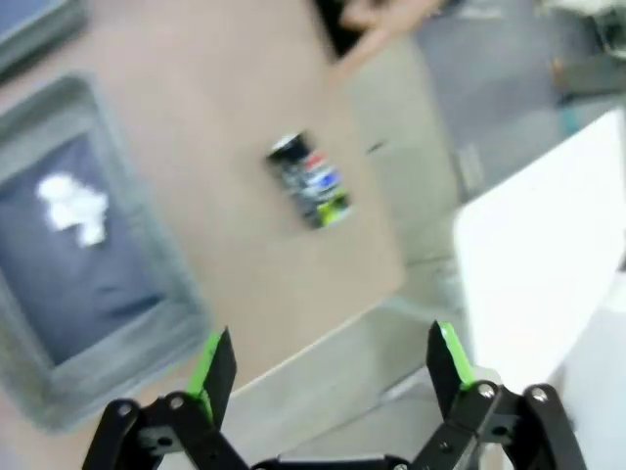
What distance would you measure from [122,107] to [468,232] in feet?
1.804

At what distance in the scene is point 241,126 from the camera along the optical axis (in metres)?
0.397

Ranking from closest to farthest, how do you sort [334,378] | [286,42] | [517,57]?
[286,42]
[334,378]
[517,57]

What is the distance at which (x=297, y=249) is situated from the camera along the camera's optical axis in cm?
44.0

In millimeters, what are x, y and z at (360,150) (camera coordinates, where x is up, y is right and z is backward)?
(122, 66, -468)

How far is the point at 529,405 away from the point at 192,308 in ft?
1.083

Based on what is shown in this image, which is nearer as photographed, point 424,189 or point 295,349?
point 295,349

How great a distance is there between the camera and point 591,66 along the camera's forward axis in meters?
2.082

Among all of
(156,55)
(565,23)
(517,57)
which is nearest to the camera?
(156,55)

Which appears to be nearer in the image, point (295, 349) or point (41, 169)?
point (41, 169)

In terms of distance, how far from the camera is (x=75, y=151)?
0.311 meters

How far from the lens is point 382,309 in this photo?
158.1cm

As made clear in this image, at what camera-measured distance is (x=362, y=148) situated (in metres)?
0.468

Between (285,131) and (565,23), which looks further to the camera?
(565,23)

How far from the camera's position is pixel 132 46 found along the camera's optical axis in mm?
332

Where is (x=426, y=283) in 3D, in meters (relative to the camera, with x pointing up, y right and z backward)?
(-0.203, 0.573, -1.709)

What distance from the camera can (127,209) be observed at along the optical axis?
340mm

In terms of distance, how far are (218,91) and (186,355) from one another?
287mm

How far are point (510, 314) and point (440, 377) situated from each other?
2.213 ft

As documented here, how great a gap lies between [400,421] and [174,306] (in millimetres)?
1723

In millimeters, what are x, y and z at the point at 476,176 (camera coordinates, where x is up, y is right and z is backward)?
(362, 920, -1832)

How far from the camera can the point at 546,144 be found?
2181mm

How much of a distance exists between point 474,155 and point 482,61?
2.075ft
